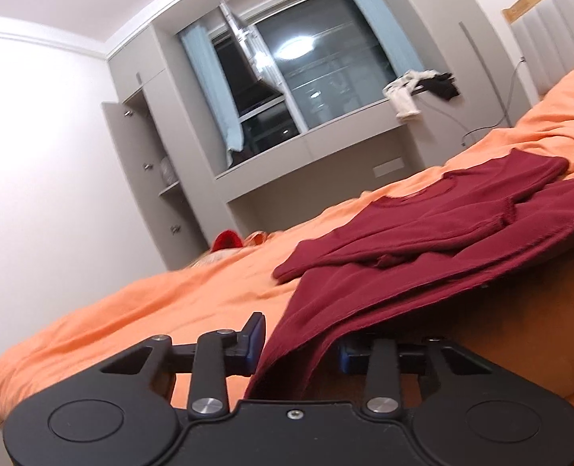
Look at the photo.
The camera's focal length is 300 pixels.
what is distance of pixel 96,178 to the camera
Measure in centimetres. 172
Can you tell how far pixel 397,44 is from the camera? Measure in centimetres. 196
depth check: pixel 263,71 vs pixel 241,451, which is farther pixel 263,71
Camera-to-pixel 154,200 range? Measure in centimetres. 218
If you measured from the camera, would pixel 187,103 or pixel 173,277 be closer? pixel 173,277
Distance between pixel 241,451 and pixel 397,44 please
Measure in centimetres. 265
